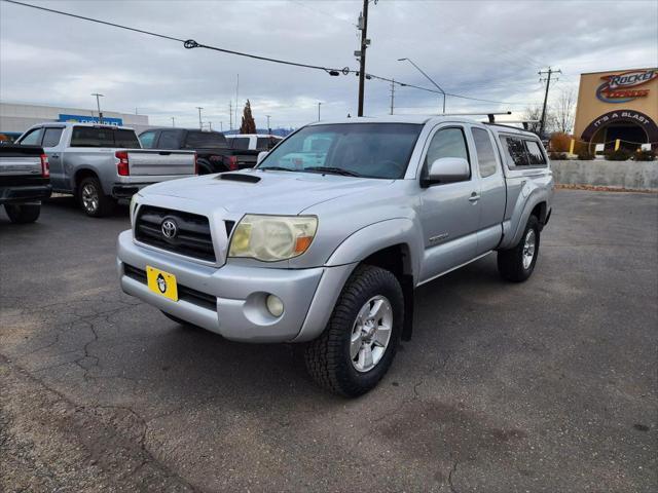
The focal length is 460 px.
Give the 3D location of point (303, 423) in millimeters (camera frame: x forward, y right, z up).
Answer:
(2602, -143, -1008)

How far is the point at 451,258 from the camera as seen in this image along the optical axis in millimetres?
3723

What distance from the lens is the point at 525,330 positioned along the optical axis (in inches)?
158

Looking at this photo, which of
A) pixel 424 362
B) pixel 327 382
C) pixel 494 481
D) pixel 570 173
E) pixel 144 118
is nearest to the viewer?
pixel 494 481

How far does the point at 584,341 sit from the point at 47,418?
3.90 m

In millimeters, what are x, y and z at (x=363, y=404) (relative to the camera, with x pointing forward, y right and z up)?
(2818, 212, -971)

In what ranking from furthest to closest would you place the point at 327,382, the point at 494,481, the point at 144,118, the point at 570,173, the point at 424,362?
the point at 144,118, the point at 570,173, the point at 424,362, the point at 327,382, the point at 494,481

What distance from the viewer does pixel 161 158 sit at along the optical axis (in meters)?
8.75

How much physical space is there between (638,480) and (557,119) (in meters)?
77.6

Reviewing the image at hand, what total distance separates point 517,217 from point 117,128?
8820 mm

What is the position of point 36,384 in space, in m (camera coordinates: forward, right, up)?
(2.92, -1.87, -0.88)

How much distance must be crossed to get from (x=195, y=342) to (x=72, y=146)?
7756 mm

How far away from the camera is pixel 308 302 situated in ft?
7.88

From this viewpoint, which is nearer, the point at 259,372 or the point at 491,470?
the point at 491,470

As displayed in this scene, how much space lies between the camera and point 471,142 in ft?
13.6

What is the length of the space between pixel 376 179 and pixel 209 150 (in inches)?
355

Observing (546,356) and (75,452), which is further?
(546,356)

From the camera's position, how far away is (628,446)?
2.46 m

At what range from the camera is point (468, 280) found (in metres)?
5.50

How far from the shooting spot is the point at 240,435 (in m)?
2.48

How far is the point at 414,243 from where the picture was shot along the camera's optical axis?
3117mm

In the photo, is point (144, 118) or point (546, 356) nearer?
point (546, 356)

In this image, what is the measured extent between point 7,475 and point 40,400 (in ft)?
2.18
